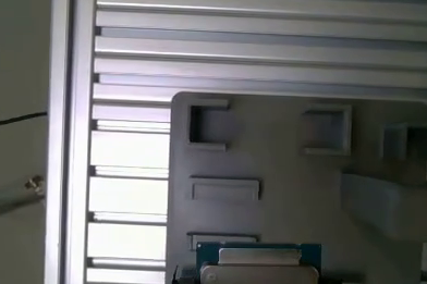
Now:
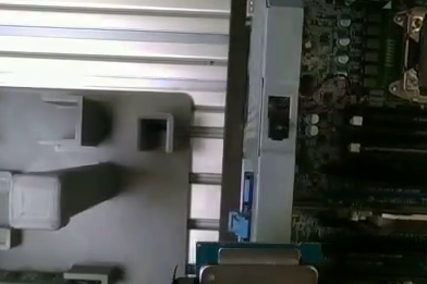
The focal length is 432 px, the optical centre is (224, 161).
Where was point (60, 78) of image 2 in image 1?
[300, 87]
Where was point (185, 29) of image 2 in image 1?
[424, 39]
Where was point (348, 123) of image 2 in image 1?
out of view
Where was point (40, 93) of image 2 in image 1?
[285, 101]
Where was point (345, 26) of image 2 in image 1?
out of view
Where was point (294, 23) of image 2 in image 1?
out of view
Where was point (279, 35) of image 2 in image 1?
out of view
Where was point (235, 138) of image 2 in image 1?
out of view
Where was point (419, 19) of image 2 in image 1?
out of view
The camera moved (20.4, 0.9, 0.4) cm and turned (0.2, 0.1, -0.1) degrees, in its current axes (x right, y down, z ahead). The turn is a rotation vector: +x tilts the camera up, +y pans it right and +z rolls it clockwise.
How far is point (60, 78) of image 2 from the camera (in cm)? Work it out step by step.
Match in image 1: (300, 87)
Lens distortion: small
With the camera's turn undone = (300, 87) rotated by (-0.2, -0.1, 0.1) degrees = (299, 89)
Disparity in x = 299 - 60 = 239 px
Pixels from centre = 299 - 224 = 75 px
Depth = (focal length * move right - pixels from centre * move ahead) / disparity = (432 * 20.4 - 75 * 0.4) / 239 = (8812.8 - 30) / 239 = 8782.8 / 239 = 36.7 cm
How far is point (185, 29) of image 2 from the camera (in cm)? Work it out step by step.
Match in image 1: (424, 39)
Lens distortion: small
With the camera's turn undone = (424, 39) rotated by (-0.2, -0.1, 0.1) degrees = (423, 41)
Disparity in x = 423 - 185 = 238 px
Pixels from centre = 423 - 224 = 199 px
Depth = (focal length * move right - pixels from centre * move ahead) / disparity = (432 * 20.4 - 199 * 0.4) / 238 = (8812.8 - 79.6) / 238 = 8733.2 / 238 = 36.7 cm
